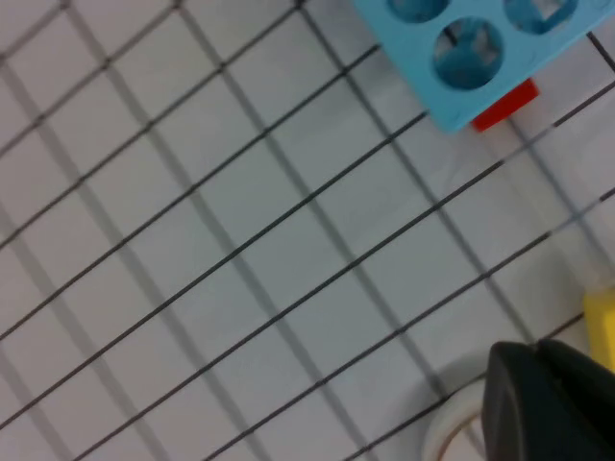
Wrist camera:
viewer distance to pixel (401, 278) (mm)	306
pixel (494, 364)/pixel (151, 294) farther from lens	pixel (151, 294)
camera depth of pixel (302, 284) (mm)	315
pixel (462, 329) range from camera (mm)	301
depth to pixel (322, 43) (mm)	311
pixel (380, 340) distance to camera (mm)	309
